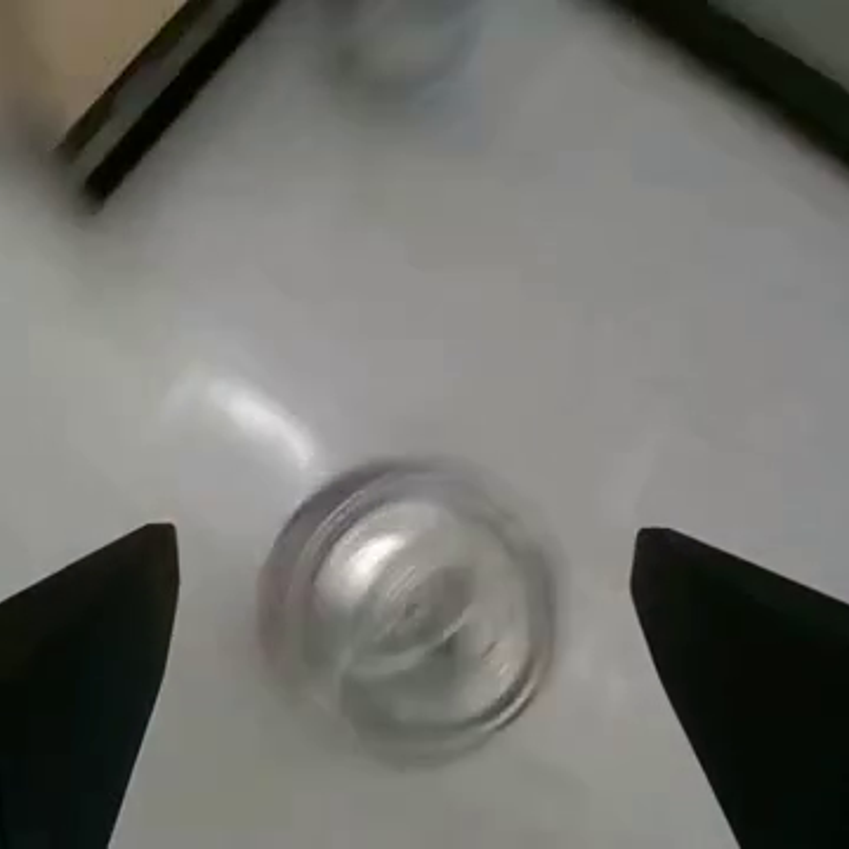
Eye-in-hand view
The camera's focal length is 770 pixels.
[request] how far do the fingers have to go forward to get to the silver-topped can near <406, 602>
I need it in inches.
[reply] Around 4.7 inches
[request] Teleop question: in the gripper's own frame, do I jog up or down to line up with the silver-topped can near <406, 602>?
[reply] Down
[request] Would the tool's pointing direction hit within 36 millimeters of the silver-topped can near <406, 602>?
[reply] No
